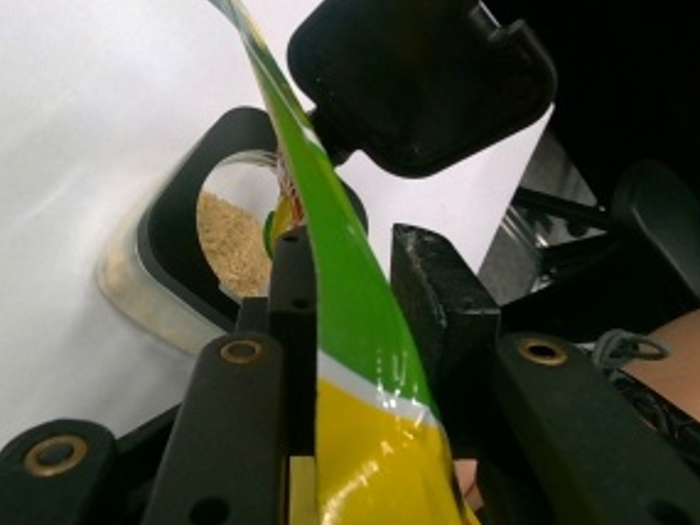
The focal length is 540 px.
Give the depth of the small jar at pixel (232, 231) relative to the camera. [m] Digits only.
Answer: 0.260
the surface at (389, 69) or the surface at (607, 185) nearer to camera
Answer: surface at (389, 69)
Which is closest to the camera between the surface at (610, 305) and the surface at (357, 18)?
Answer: surface at (357, 18)
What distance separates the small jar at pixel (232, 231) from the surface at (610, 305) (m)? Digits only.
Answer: 0.350
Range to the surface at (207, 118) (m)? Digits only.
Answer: 0.271
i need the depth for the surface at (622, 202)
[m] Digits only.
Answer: 0.402
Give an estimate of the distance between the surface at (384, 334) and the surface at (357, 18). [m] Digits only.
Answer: 0.129
